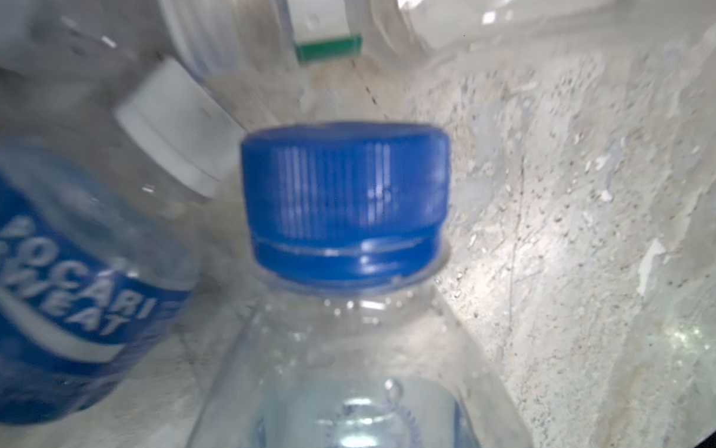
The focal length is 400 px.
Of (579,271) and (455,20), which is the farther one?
(579,271)

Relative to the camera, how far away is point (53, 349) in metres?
0.088

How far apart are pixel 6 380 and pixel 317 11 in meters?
0.110

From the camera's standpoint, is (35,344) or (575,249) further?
(575,249)

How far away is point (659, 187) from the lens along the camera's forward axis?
0.164 metres

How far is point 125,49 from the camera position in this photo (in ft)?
0.340

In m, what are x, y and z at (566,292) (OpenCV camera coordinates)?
(0.087, 0.027, 0.164)

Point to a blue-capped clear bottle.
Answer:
(349,382)

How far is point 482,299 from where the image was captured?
16.1 centimetres

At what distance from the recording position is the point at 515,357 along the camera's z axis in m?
0.165

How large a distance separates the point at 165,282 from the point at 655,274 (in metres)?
0.188

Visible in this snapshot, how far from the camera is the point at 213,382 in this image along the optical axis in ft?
0.498

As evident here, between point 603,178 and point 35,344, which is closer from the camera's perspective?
point 35,344

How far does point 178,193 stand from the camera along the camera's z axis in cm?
10.6

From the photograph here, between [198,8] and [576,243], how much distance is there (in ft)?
0.505

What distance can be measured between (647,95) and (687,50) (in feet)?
0.071

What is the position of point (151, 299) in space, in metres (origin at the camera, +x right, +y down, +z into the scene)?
(-0.052, 0.018, 0.098)

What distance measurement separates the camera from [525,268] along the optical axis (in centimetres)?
16.1
